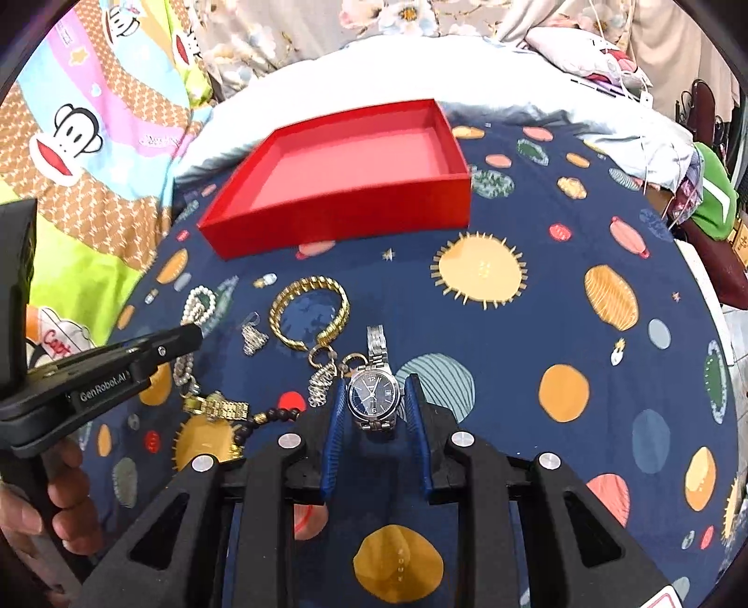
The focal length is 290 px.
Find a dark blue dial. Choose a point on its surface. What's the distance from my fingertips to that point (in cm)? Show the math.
Where the fingertips would meet: at (377, 395), depth ≈ 12.9 cm
Dark blue dial: at (372, 395), depth ≈ 11.8 cm
Ahead = object depth − fingertip depth = 11.8 − 12.9 = -1.1 cm
Right of the fingertips ≈ -0.2 cm
Down from the fingertips ≈ -0.3 cm
Total distance = √(ahead² + right² + down²) = √((-1.1)² + (-0.2)² + (-0.3)²) = 1.2 cm
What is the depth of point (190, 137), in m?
0.488
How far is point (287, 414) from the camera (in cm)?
16.4
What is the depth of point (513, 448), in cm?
13.1
